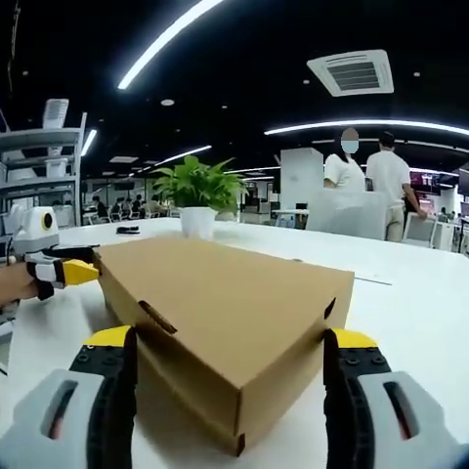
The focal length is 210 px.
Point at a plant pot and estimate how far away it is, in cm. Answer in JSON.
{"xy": [196, 219], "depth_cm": 79.6}
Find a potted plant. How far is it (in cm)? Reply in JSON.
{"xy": [200, 190], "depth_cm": 75.4}
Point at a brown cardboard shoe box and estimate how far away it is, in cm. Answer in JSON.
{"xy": [231, 321], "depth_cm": 9.6}
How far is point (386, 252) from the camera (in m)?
0.56
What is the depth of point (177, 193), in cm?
77.9
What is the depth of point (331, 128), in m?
3.55
